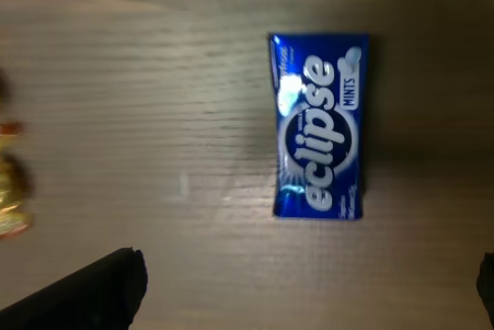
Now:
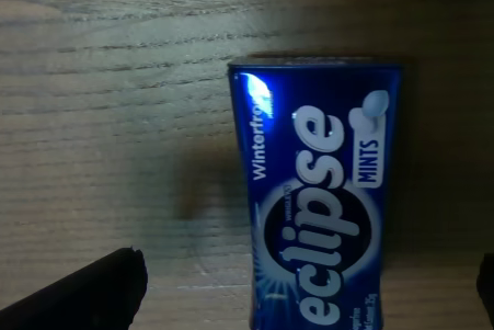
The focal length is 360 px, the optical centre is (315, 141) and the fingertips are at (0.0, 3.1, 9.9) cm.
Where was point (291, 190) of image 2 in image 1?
[302, 109]
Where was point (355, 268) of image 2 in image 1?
[342, 166]
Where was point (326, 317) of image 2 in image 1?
[323, 202]
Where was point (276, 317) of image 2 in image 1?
[290, 202]
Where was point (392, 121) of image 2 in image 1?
[364, 67]
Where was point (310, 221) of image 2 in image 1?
[313, 131]
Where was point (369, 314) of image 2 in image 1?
[351, 201]
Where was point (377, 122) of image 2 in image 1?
[354, 67]
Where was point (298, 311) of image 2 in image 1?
[304, 197]
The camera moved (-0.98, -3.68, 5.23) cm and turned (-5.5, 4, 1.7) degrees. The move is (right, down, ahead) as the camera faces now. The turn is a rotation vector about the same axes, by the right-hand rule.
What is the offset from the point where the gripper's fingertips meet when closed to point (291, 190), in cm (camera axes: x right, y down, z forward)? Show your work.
Match in image 1: (302, 109)
Lens distortion: small
With the camera's turn undone = (302, 109) rotated by (5.5, -4, -1.7) degrees = (275, 74)
Shift in y = 74 - 190 = -116 px
Pixels from centre = 74 - 141 = -67 px
Depth = (focal length · move down - pixels from centre · move ahead) / shift = (360 · (-3.68) - (-67) · 5.23) / (-116) = (-1324.8 - (-350.41)) / (-116) = -974.39 / (-116) = 8.4 cm
Right of the camera = (x - centre x) · depth / focal length = (291 - 315) · 8.4 / 360 = -0.6 cm
Down from the camera = (y - centre y) · depth / focal length = (190 - 141) · 8.4 / 360 = 1.1 cm
From the fingertips = (right, down, depth) - fingertips = (-0.6, 1.1, 8.4) - (0.0, 3.1, 9.9) = (-0.6, -2.0, -1.5) cm
If I closed now, would that point be between the fingertips? no
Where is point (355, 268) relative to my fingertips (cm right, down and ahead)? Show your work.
Match in image 1: (342, 166)
Lens distortion: small
With the camera's turn undone = (342, 166) rotated by (5.5, -4, -1.7) degrees = (317, 131)
Shift in y = 131 - 268 = -137 px
Pixels from centre = 131 - 141 = -10 px
Depth = (focal length · move down - pixels from centre · move ahead) / shift = (360 · (-3.68) - (-10) · 5.23) / (-137) = (-1324.8 - (-52.3)) / (-137) = -1272.5 / (-137) = 9.3 cm
Right of the camera = (x - centre x) · depth / focal length = (355 - 315) · 9.3 / 360 = 1.0 cm
Down from the camera = (y - centre y) · depth / focal length = (268 - 141) · 9.3 / 360 = 3.3 cm
From the fingertips = (right, down, depth) - fingertips = (1.0, 3.3, 9.3) - (0.0, 3.1, 9.9) = (1.0, 0.2, -0.6) cm
If I closed now, would that point be between the fingertips? yes
